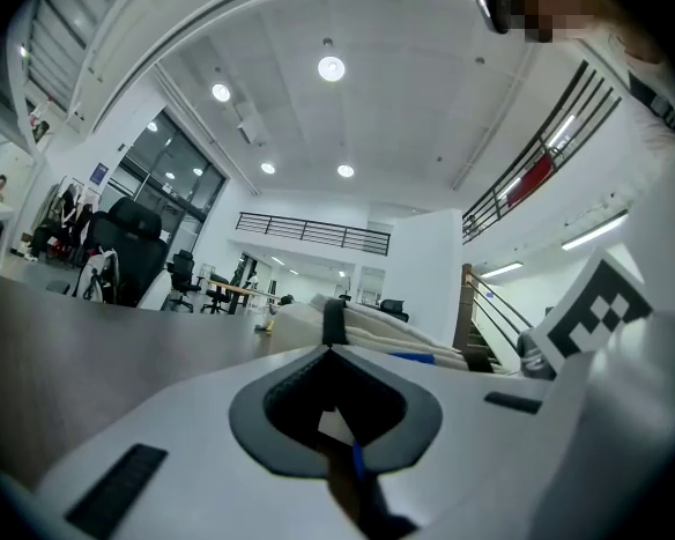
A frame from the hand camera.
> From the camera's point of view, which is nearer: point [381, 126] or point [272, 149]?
Point [381, 126].
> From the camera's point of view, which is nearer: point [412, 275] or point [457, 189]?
Point [412, 275].
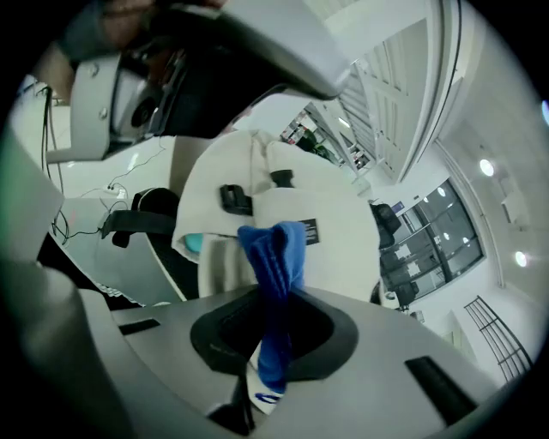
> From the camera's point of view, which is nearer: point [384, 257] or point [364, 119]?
Point [364, 119].
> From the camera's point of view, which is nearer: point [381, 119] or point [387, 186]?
Point [381, 119].
